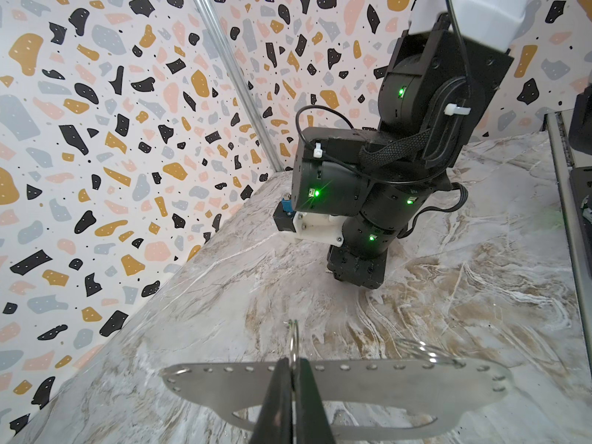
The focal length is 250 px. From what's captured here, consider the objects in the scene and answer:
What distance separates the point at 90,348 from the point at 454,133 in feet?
2.392

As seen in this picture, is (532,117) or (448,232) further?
(532,117)

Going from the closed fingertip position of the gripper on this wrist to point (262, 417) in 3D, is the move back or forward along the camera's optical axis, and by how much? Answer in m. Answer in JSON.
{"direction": "back", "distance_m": 0.030}

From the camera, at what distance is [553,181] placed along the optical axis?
38.4 centimetres

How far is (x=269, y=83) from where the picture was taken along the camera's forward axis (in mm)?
781

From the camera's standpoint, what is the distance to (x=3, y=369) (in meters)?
0.435

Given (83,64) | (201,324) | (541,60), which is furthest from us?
(83,64)

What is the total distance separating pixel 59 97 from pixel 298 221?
0.559 meters

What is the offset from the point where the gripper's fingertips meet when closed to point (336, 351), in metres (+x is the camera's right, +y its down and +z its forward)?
(0.050, 0.100, 0.215)

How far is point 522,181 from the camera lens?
0.407m

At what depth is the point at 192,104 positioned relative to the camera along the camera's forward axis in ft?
2.335

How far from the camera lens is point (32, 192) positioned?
47.2 cm

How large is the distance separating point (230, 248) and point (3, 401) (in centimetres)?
46.8

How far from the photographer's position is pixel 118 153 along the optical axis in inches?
22.78

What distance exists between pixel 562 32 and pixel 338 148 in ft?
1.826

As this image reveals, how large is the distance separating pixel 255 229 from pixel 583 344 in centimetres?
56.2

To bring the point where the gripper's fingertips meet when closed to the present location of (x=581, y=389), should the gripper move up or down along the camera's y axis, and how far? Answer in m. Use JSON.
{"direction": "down", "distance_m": 0.077}

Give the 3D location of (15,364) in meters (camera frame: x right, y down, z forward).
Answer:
(-0.513, 0.244, 0.446)

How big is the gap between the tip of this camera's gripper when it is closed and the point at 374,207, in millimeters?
177

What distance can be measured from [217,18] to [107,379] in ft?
2.844

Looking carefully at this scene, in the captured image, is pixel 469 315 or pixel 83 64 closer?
pixel 469 315

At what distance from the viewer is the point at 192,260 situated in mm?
644

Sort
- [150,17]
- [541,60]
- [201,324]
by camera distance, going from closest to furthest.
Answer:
1. [201,324]
2. [541,60]
3. [150,17]

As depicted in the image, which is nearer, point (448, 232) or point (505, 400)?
point (505, 400)

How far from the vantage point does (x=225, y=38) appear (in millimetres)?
758

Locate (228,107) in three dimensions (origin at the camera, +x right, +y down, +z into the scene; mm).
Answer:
(-214, -335, 799)

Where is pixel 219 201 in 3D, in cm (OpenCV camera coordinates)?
(-23.9, -5.8, 78.1)
